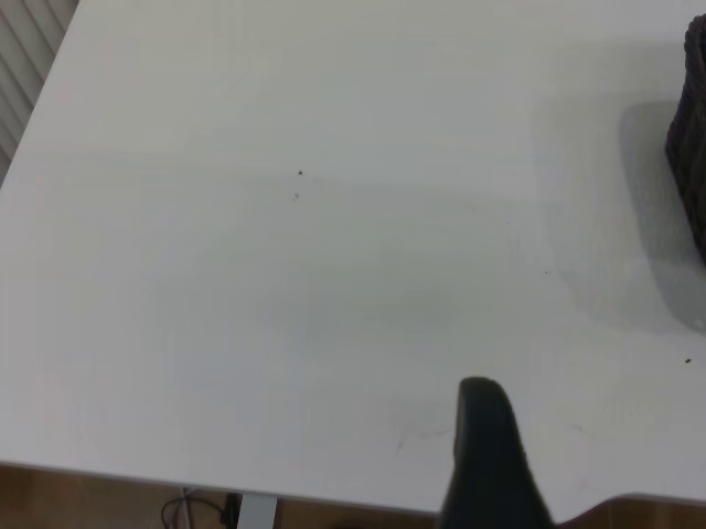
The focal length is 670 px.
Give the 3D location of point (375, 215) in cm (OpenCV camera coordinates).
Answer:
(1.1, -4.2, 48.9)

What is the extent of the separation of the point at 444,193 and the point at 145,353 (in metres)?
0.237

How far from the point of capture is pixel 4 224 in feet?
1.580

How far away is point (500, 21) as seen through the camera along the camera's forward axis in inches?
22.57

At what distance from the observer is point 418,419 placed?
1.387 ft

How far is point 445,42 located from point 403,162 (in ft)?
0.413

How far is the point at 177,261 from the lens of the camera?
469 mm

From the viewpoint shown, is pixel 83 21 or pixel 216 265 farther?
pixel 83 21

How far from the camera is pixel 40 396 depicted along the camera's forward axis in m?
0.427

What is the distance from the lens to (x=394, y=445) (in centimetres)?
41.5

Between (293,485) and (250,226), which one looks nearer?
(293,485)

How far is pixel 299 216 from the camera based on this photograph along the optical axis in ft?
1.598

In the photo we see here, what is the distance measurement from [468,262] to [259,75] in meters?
0.229

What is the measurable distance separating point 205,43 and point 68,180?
159 millimetres

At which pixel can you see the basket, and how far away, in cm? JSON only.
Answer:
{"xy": [690, 165], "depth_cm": 47.3}

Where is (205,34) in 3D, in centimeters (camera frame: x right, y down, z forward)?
(-12.7, -19.6, 56.1)

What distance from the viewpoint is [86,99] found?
53.0 centimetres

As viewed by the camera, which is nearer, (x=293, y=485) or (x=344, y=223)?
(x=293, y=485)
